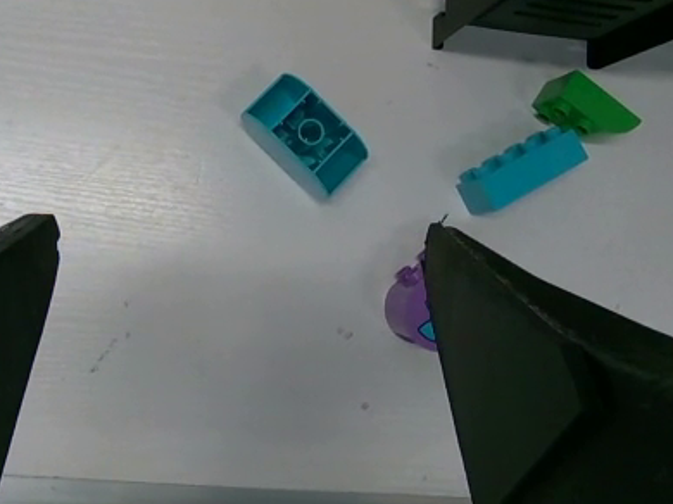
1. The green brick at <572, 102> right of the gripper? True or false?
true
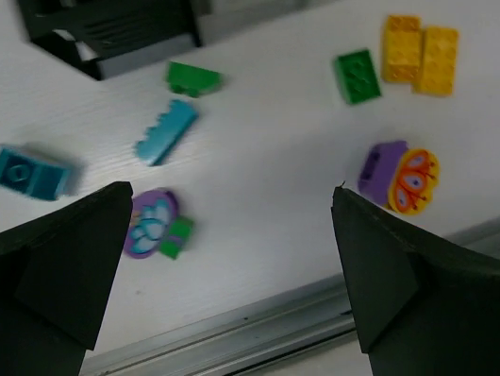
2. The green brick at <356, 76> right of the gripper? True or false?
true
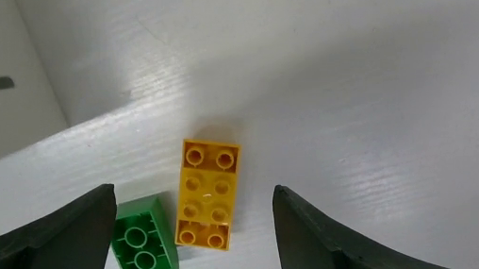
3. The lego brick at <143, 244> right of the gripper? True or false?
false
